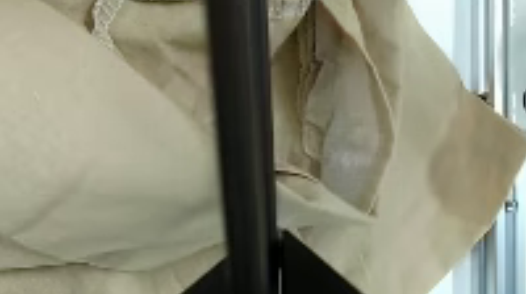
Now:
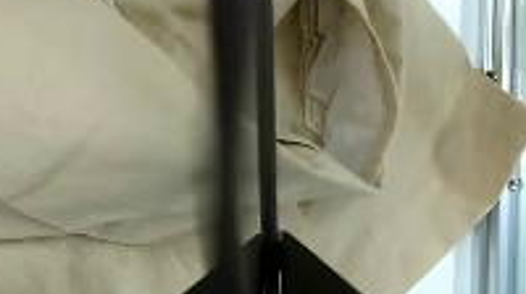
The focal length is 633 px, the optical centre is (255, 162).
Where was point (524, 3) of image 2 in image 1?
[515, 28]
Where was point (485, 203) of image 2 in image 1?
[481, 224]
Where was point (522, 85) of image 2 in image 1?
[514, 107]
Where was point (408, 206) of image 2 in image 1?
[406, 228]
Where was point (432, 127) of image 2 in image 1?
[428, 150]
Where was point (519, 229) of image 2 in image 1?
[516, 249]
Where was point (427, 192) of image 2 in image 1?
[424, 215]
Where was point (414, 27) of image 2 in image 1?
[408, 53]
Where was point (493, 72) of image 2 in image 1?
[486, 95]
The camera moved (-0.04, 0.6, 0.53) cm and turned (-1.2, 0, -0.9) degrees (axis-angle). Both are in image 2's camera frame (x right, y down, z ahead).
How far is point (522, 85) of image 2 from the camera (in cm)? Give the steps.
Match in image 1: (514, 107)
Lens distortion: small
With the camera's turn undone = (514, 107) rotated by (1.2, 0, 0.9) degrees = (515, 98)
Disparity in y = 98 - 85 = 13 px
Pixels from centre = 98 - 162 = -64 px
Depth = (focal length * move down - pixels from centre * move ahead) / disparity = (633 * 0.6 - (-64) * 0.53) / 13 = (379.8 - (-33.92)) / 13 = 413.72 / 13 = 31.8 cm
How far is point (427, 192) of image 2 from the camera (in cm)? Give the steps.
Match in image 1: (424, 215)
Lens distortion: small
With the camera's turn undone = (424, 215) rotated by (1.2, 0, 0.9) degrees = (423, 204)
Disparity in y = 204 - 192 = 12 px
Pixels from centre = 204 - 162 = 42 px
Depth = (focal length * move down - pixels from centre * move ahead) / disparity = (633 * 0.6 - 42 * 0.53) / 12 = (379.8 - 22.26) / 12 = 357.54 / 12 = 29.8 cm
